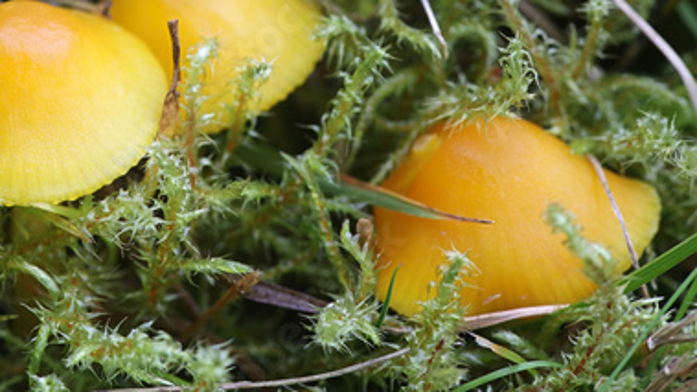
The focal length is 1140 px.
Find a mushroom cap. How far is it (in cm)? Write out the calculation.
Location: (515, 214)
Edges: (376, 225), (659, 207)
Size in the image = √((659 - 376)² + (225 - 207)²) = 284 px
Real size ≈ 3.0 cm
Distance from the camera = focal length × real size / size in the image = 1140 × 3.0 / 284 = 12.0 cm
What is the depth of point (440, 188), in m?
0.12
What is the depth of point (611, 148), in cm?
12.6
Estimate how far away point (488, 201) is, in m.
0.12
